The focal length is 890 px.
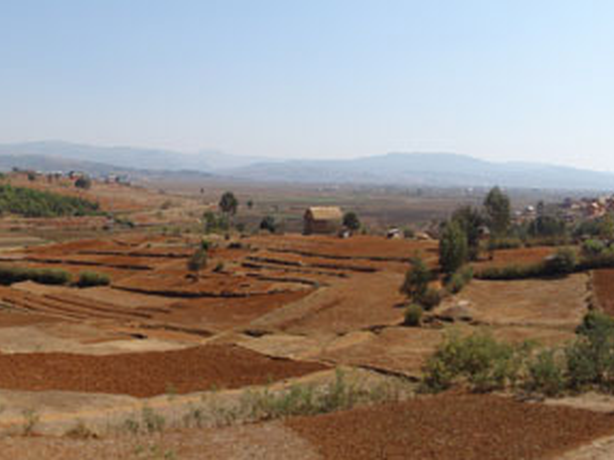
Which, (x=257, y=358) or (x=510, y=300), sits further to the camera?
(x=510, y=300)

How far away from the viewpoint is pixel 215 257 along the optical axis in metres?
73.7

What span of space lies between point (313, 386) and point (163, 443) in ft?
27.5

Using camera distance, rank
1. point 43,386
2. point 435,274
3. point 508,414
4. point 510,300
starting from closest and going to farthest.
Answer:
point 508,414, point 43,386, point 510,300, point 435,274

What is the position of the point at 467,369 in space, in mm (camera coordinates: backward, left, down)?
(-25206, -4337, 3853)

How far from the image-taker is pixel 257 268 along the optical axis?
2643 inches

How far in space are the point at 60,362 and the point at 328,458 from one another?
15914 mm

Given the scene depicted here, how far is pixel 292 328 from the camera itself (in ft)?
143

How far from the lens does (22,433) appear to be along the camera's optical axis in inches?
722

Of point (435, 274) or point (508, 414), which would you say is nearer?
point (508, 414)

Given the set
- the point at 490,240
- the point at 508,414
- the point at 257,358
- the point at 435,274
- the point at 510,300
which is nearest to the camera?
the point at 508,414

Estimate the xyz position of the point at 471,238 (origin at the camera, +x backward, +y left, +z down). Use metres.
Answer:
(-74.26, -13.12, 0.69)

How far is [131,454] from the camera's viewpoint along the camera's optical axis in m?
16.3

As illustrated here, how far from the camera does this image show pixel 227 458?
53.6ft

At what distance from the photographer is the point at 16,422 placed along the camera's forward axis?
1965cm

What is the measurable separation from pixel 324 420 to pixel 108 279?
146 ft

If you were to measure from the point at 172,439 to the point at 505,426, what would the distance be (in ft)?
22.2

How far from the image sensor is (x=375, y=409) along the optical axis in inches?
837

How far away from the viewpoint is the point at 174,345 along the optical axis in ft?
123

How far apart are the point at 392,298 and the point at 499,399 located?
29571 millimetres

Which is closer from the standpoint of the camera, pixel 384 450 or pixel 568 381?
pixel 384 450

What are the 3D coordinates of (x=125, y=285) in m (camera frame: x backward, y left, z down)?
(-59.82, 12.60, 3.80)

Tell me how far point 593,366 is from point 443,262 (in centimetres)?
3856
